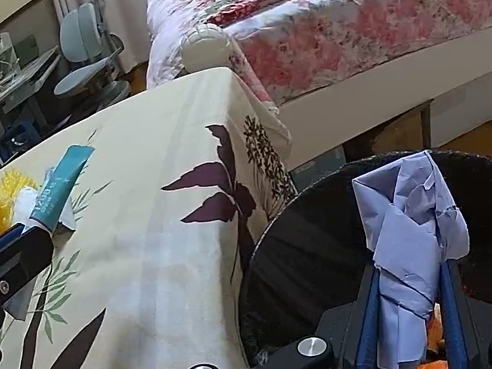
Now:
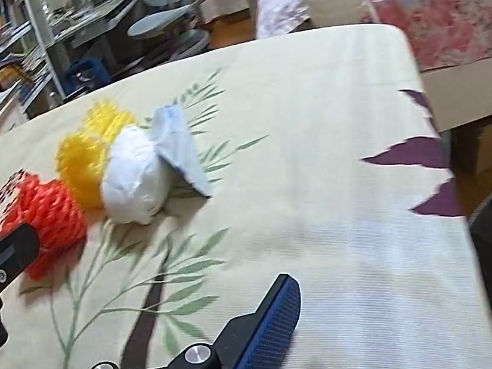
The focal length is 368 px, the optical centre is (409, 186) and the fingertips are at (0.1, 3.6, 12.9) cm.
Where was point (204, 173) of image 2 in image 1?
[73, 214]
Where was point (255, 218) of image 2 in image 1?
[96, 240]
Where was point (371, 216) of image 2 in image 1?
[158, 228]
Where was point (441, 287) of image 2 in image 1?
[188, 273]
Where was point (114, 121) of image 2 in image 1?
[18, 185]
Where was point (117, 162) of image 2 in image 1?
[18, 214]
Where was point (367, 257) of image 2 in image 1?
[150, 256]
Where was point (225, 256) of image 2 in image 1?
[78, 268]
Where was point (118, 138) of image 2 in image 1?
[19, 196]
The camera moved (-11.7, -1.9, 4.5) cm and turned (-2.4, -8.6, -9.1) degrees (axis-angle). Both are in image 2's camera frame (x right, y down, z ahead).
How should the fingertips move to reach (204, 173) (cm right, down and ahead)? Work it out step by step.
Same point in image 1: (73, 214)
Lens distortion: too large to triangulate
Depth by eye ≈ 19.4 cm
Right of the camera ≈ -12.2 cm
Down from the camera ≈ -0.8 cm
From the fingertips = (right, down, depth) - fingertips = (-12.2, -0.8, 19.4) - (0.1, 3.6, 12.9) = (-12.3, -4.4, 6.5) cm
Would closing now pinch that exact spot? no
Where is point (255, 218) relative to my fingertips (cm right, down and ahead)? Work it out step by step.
Same point in image 1: (96, 240)
Lens distortion: too large to triangulate
Depth by eye ≈ 17.5 cm
Right of the camera ≈ -7.8 cm
Down from the camera ≈ 1.6 cm
From the fingertips = (right, down, depth) - fingertips = (-7.8, 1.6, 17.5) - (0.1, 3.6, 12.9) = (-7.9, -2.0, 4.6) cm
Would closing now pinch that exact spot? no
